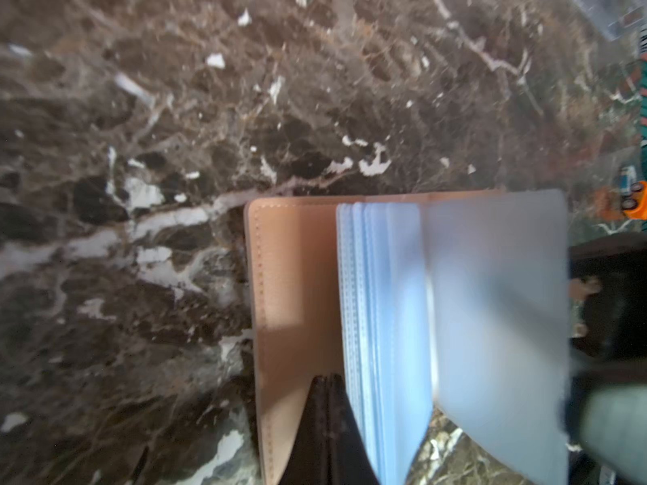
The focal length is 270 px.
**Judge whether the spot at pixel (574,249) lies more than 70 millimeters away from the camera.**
yes

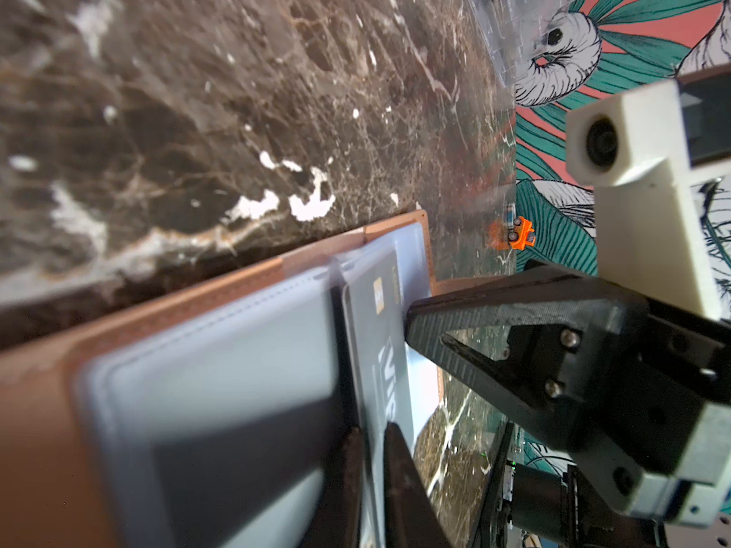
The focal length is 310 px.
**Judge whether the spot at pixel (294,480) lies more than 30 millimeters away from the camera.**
yes

